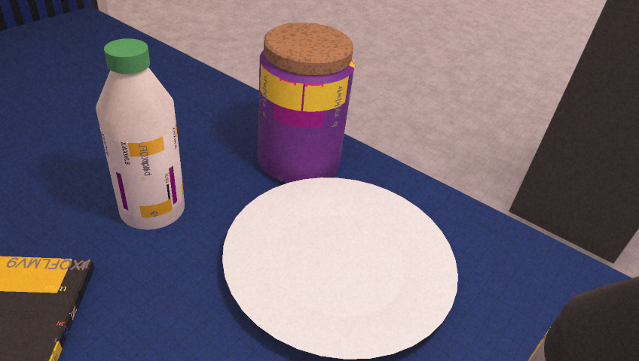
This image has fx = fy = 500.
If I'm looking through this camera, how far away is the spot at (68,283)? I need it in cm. roughly 37.9cm
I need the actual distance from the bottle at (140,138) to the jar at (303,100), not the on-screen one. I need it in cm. roughly 13.9cm
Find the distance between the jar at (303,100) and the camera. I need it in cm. roughly 43.7cm
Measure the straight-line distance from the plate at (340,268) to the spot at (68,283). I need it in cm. roughly 21.2cm
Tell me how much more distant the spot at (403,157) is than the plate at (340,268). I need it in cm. roughly 145.0cm
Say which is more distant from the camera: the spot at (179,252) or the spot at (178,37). the spot at (178,37)
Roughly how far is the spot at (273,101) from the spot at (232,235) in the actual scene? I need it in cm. roughly 12.5cm
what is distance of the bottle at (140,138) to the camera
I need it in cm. roughly 38.1cm
